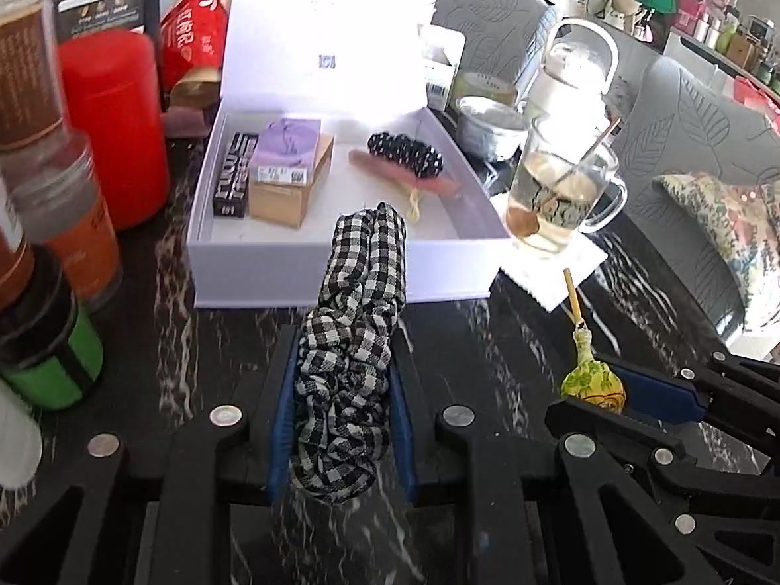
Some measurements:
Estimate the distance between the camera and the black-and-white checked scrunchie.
11.0 centimeters.
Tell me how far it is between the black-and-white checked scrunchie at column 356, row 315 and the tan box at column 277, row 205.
22.6 centimeters.
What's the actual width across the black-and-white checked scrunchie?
2.5 centimeters.
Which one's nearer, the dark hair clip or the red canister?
The red canister.
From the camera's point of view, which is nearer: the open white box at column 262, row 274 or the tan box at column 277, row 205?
The open white box.
